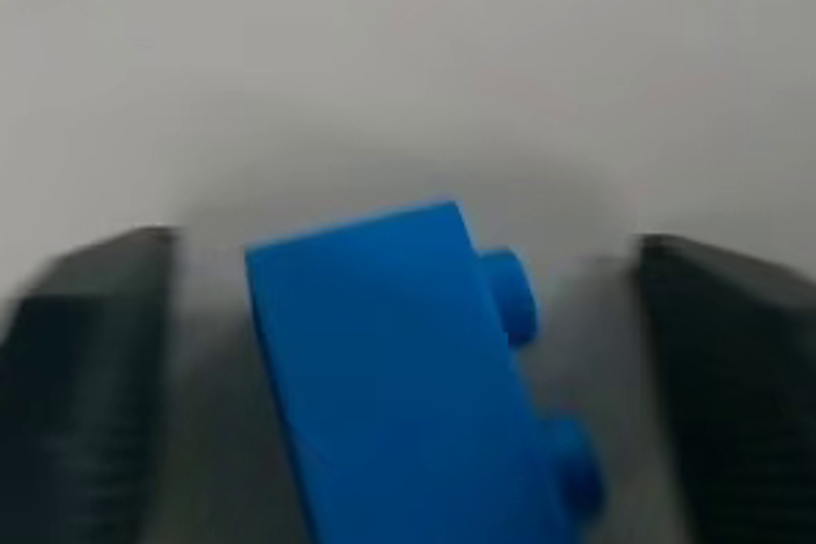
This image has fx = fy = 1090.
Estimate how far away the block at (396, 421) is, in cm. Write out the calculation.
Actual size ≈ 2.0 cm
Edges: (290, 450), (526, 386)
Apparent size = sqrt((526 - 290)^2 + (450 - 386)^2) = 245 px
Depth = focal length * actual size / apparent size = 1090 * 2.0 / 245 = 8.9 cm
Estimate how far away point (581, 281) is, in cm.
10.1
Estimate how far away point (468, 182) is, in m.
0.106
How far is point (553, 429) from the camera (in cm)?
8.8
